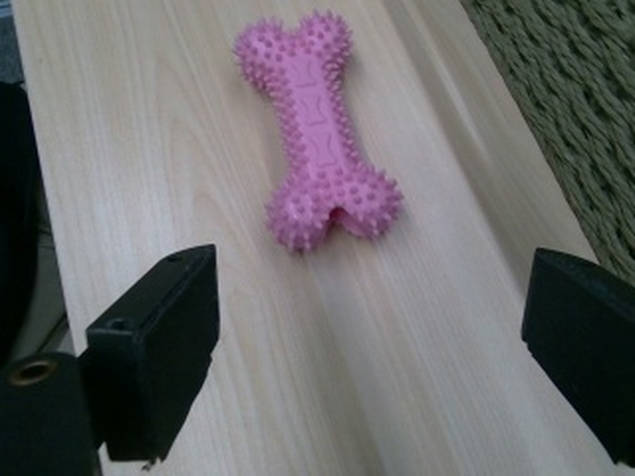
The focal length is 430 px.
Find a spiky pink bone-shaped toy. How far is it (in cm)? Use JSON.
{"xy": [334, 189], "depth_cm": 17.9}
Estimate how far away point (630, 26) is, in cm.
15.5
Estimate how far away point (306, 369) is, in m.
0.18
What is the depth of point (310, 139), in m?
0.18
